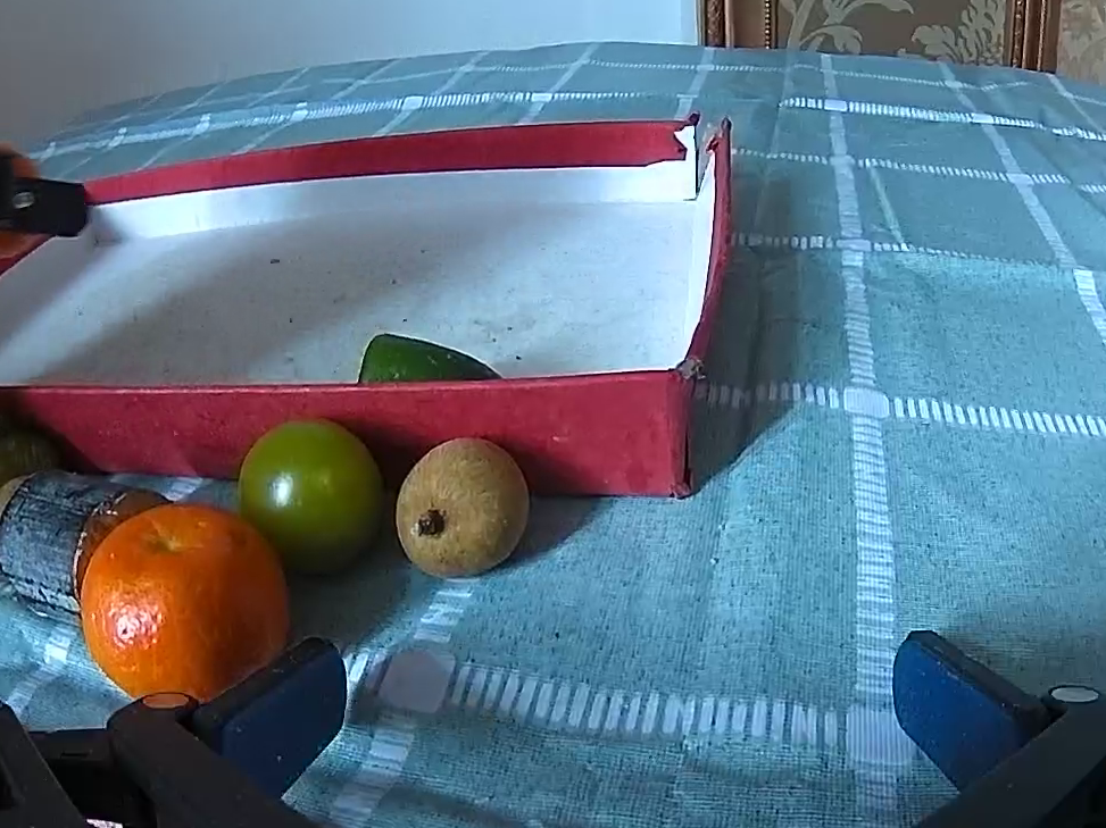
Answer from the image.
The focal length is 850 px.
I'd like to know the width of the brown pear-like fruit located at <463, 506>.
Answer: About 2.9 cm.
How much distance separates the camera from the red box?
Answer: About 18.7 cm.
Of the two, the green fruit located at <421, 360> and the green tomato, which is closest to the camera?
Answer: The green tomato.
